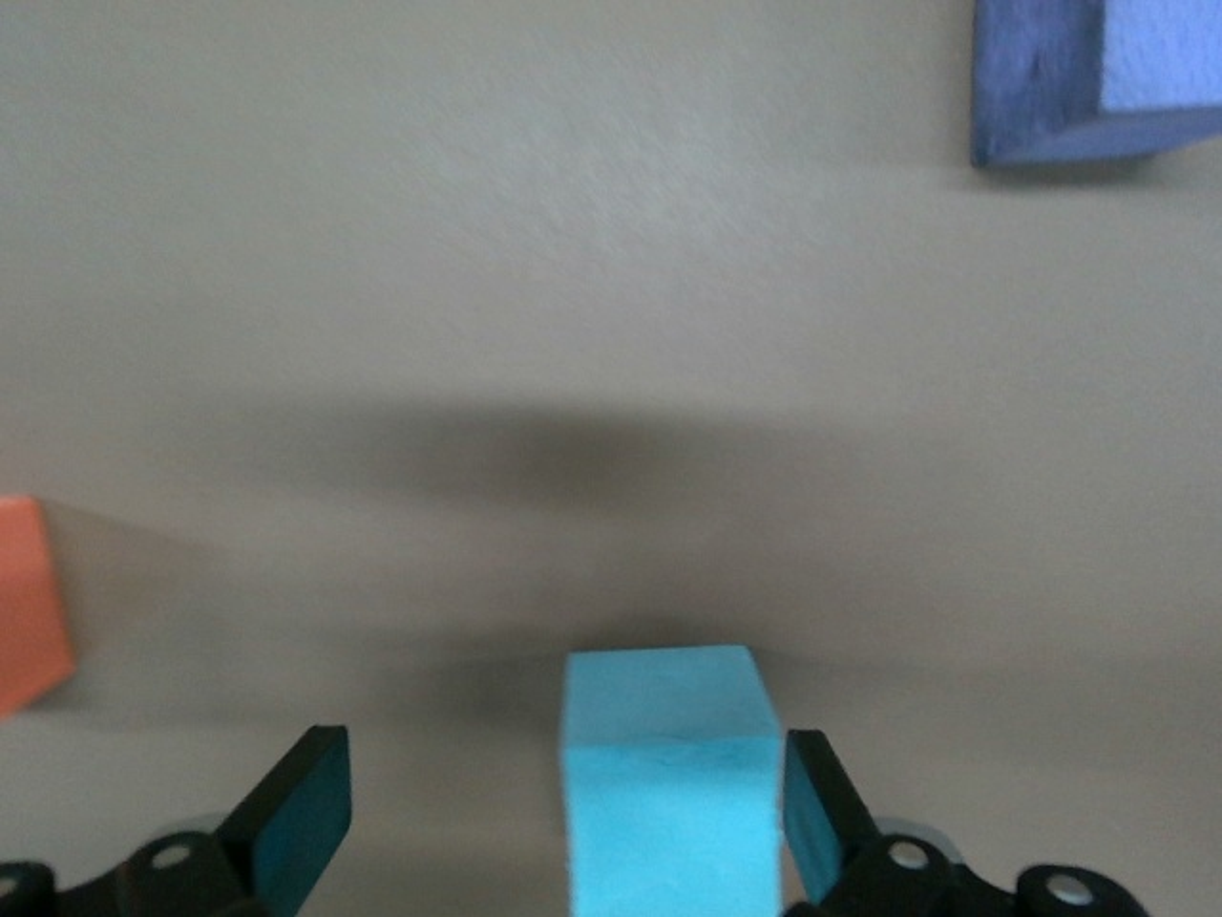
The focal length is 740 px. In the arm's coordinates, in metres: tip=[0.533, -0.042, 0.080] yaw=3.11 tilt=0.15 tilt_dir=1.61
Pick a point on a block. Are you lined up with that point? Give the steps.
Block: at (669, 730)
Where the gripper would land: (583, 588)
Offset right in the image ≈ 0.025 m
Offset up in the image ≈ -0.024 m
Image right, in the arm's axes = (cos(yaw), sin(yaw)) = (cos(3.11), sin(3.11)) = (-1.000, 0.032)
Image up, in the arm's axes = (-sin(yaw), cos(yaw)) = (-0.032, -1.000)
Move = offset right · image right + offset up · image up = 0.025 · (-1.000, 0.032) + (-0.024) · (-0.032, -1.000) = (-0.024, 0.025) m
New position = tip + move = (0.533, -0.042) + (-0.024, 0.025) = (0.509, -0.017) m
Distance to move = √((-0.024)² + 0.025²) = 0.035 m
Lined up (within 0.02 m)? 0.035 ≥ 0.02, so no
